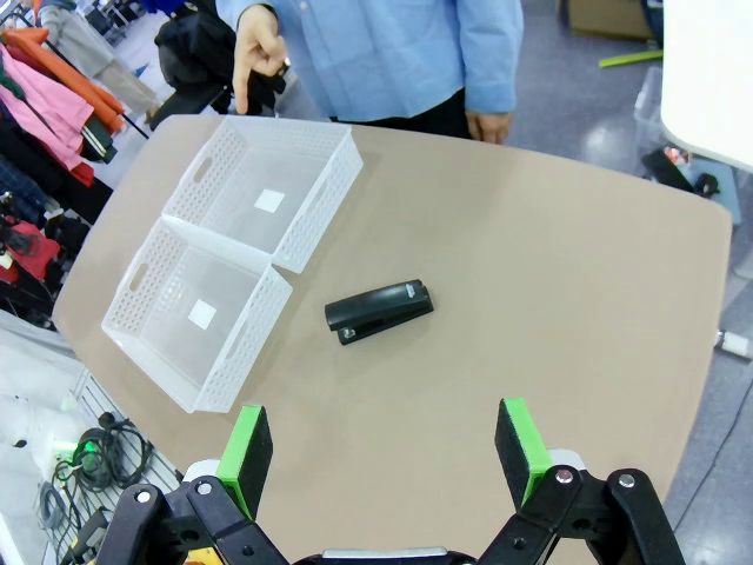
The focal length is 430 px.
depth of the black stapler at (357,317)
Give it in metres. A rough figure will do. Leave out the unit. 0.46
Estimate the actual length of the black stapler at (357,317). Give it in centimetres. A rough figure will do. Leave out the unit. 11
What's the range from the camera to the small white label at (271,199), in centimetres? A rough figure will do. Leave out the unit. 66
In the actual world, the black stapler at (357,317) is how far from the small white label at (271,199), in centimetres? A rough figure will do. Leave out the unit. 30
